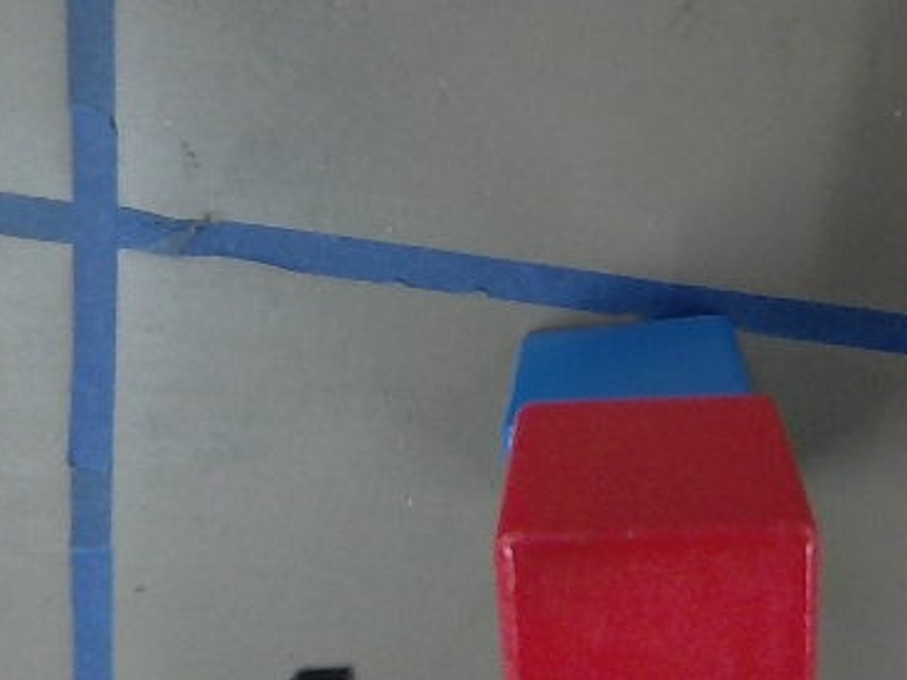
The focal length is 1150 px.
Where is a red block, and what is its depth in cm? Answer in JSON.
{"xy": [654, 550], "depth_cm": 17.4}
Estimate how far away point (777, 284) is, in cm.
26.2
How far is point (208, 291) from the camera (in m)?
0.261
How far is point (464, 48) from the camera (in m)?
0.244
